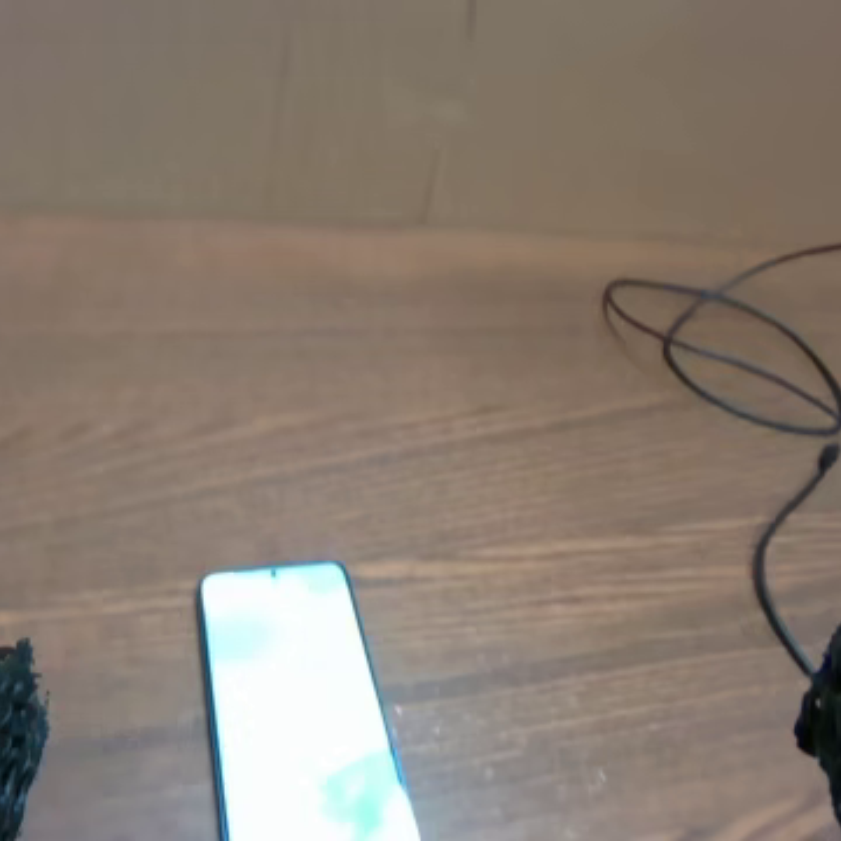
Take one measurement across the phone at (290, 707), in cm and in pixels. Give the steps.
Actual span ~ 7.6 cm
Opposite edges: (208, 717), (380, 698)
Span in the image = sqrt((380 - 208)**2 + (717 - 698)**2) = 173 px
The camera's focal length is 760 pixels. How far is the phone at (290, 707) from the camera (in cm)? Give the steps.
Distance = focal length * actual span / span in the image = 760 * 7.6 / 173 = 33.4 cm
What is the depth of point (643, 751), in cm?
36.1
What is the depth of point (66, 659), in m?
0.34
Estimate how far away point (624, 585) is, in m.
0.44
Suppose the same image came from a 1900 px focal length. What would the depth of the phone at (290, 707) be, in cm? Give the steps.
Distance = focal length * actual span / span in the image = 1900 * 7.6 / 173 = 83.5 cm
